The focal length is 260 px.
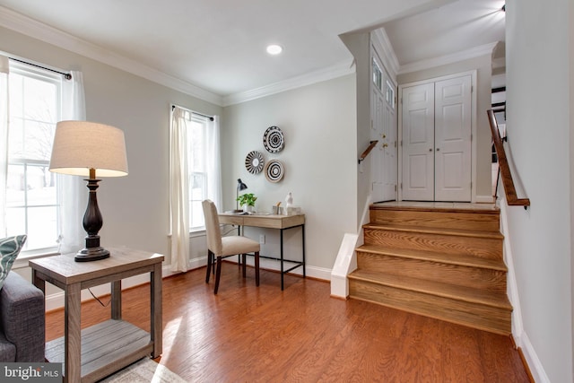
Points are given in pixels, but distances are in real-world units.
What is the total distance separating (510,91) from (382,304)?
2.09 m

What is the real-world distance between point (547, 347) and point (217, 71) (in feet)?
11.7

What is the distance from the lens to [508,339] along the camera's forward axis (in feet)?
6.05

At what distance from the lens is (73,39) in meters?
2.43

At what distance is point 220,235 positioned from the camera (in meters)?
2.77

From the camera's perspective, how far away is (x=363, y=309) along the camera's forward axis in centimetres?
237

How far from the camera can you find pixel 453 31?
320cm

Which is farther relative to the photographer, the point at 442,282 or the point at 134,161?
the point at 134,161

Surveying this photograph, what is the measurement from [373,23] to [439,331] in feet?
8.29

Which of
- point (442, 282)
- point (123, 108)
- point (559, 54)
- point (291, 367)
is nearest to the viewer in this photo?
point (559, 54)

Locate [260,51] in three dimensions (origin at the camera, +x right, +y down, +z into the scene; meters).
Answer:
(-0.27, -1.45, 2.73)

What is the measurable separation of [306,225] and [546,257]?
2279 mm

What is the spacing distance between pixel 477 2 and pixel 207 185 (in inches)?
149

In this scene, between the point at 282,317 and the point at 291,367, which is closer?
the point at 291,367

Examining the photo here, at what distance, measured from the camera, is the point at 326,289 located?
2.86 metres

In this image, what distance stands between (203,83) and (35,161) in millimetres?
2015

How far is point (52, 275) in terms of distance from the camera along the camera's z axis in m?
1.40

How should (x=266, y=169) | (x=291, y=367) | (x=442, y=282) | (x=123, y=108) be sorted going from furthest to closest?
(x=266, y=169), (x=123, y=108), (x=442, y=282), (x=291, y=367)

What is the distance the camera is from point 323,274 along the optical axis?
10.3 ft

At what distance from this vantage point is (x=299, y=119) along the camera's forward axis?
11.1ft

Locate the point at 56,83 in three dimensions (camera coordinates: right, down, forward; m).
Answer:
(-2.13, -0.99, 2.43)

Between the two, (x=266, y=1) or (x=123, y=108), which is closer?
(x=266, y=1)

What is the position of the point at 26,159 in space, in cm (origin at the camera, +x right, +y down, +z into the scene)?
(-223, -28, 226)
